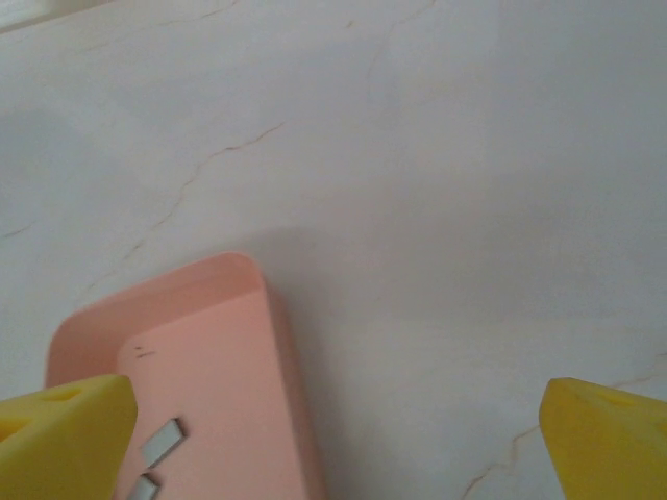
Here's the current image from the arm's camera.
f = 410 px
**Question:** I need to know which is nearer the camera, pixel x=403, y=317 or pixel x=75, y=199.
**Answer:** Of the two, pixel x=403, y=317 and pixel x=75, y=199, the one nearest the camera is pixel x=403, y=317.

**Question:** What distance is pixel x=286, y=238 from the camera at?
**Answer:** The distance from the camera to pixel x=286, y=238 is 25.7 cm.

**Question:** Pixel x=40, y=330 vs pixel x=320, y=423: is the first one nearer the camera? (Y/N)
**Answer:** N

**Question:** Need depth of pixel x=469, y=436 from the camera.
**Answer:** From where the picture was taken, pixel x=469, y=436 is about 18.6 cm away.

**Question:** how far between pixel x=320, y=423 and pixel x=168, y=134
**Answer:** The distance of pixel x=320, y=423 from pixel x=168, y=134 is about 25.2 cm.

**Question:** please estimate depth for pixel x=168, y=134
**Answer:** The camera is separated from pixel x=168, y=134 by 32.9 cm.

